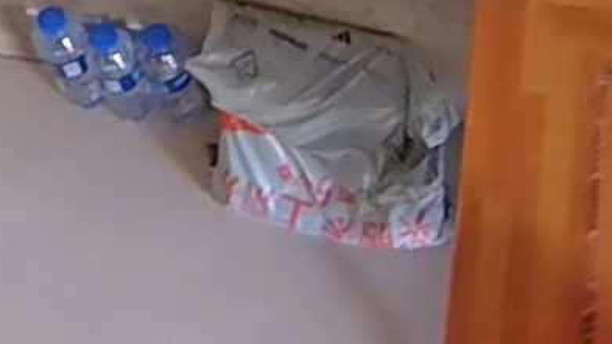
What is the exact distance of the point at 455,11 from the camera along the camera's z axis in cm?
112.3

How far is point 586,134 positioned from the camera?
85.8 centimetres

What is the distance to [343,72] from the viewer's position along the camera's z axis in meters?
1.127

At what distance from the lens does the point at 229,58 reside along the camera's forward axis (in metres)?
1.076

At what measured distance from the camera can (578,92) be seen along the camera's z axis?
863mm

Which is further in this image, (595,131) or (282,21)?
(282,21)

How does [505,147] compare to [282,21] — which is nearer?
[505,147]

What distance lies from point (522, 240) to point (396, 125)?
31.8cm

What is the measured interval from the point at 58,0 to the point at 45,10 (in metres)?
0.019

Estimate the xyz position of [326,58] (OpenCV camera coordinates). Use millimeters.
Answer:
(23, -129, 1125)

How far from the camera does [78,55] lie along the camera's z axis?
123.0 cm

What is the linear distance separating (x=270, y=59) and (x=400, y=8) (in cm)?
15.7

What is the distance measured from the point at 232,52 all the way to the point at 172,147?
0.311 m

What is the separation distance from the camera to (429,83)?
45.23 inches

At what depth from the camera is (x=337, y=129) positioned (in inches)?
45.13

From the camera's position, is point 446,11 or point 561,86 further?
point 446,11

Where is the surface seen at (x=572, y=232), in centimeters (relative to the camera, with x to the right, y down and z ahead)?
(22.6, 5.1, 84.5)

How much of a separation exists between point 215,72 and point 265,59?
63 mm

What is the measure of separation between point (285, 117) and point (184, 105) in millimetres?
253

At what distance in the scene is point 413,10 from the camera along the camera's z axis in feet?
3.603

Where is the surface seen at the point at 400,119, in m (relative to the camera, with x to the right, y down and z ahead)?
(0.107, -0.060, 1.121)
